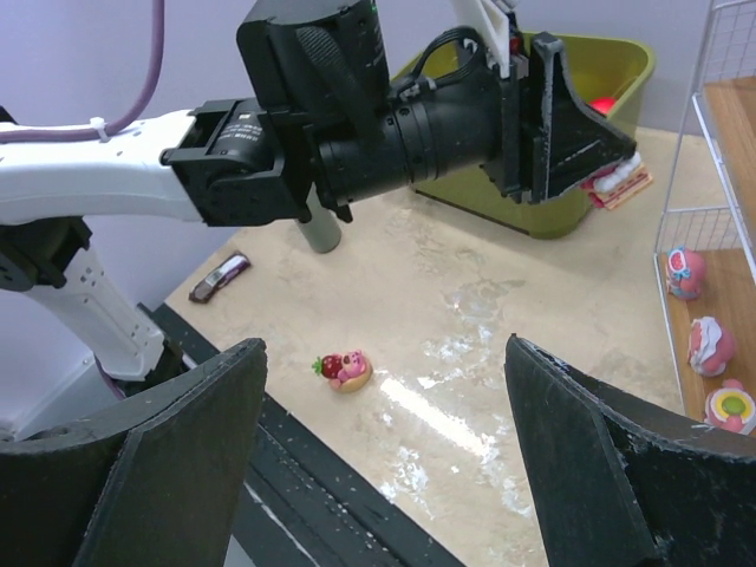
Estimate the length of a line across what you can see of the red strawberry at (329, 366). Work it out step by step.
True span ≈ 4.0 cm
Edge pixels: (312, 366), (341, 366)
Span in pixels = 341 - 312 = 29 px
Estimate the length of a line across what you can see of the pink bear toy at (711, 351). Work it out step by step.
True span ≈ 6.0 cm
Edge pixels: (709, 376), (714, 319)
Span in pixels = √((714 - 709)² + (376 - 319)²) = 57 px
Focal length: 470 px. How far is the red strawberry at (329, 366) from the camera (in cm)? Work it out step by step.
Depth = focal length · true span / span in pixels = 470 · 4.0 / 29 = 64.8 cm
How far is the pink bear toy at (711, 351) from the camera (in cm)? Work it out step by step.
Depth = focal length · true span / span in pixels = 470 · 6.0 / 57 = 49.5 cm
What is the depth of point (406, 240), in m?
0.774
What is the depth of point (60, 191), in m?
0.315
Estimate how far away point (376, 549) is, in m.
0.502
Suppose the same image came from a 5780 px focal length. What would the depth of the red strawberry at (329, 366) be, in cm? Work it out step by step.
Depth = focal length · true span / span in pixels = 5780 · 4.0 / 29 = 797.2 cm
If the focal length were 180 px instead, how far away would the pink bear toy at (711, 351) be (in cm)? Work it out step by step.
Depth = focal length · true span / span in pixels = 180 · 6.0 / 57 = 18.9 cm
